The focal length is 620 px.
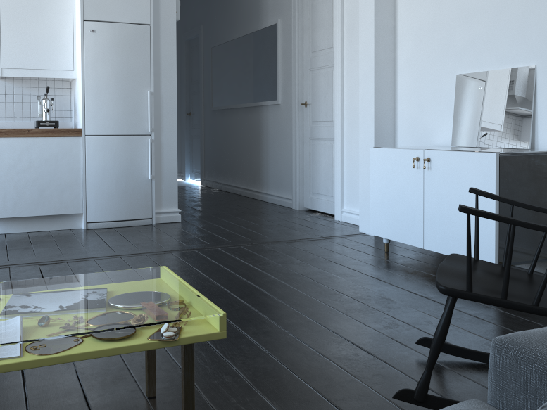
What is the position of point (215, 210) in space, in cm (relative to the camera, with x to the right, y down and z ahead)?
(-61, 5, 663)

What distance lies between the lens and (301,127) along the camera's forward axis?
258 inches

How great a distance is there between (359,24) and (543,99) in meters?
1.86

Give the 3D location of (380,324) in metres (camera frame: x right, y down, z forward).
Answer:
(0.47, 0.52, 2.78)

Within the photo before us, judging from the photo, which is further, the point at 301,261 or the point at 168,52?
the point at 168,52

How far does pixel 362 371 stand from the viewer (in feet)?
7.42

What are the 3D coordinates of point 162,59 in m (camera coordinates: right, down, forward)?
(-1.02, -1.34, 5.61)

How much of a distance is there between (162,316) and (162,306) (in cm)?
45

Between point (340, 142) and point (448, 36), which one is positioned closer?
point (448, 36)

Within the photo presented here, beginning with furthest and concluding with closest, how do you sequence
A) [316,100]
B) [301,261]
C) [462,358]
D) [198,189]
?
[198,189], [316,100], [301,261], [462,358]

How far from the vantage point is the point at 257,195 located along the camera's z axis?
763cm

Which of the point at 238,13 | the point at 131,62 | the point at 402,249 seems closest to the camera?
the point at 402,249

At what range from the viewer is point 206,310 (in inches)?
300

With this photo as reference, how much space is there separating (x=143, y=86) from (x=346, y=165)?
1975 mm

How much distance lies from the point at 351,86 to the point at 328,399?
3924 mm

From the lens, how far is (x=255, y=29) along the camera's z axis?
7.39 m

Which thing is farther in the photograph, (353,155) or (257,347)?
(353,155)

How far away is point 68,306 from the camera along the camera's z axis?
6.61 metres

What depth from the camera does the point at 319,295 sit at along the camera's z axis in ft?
10.7

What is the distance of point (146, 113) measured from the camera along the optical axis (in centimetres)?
553

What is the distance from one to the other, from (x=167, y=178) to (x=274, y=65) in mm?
2060

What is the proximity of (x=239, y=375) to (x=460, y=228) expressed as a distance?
5.98 feet

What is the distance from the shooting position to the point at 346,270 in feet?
12.6
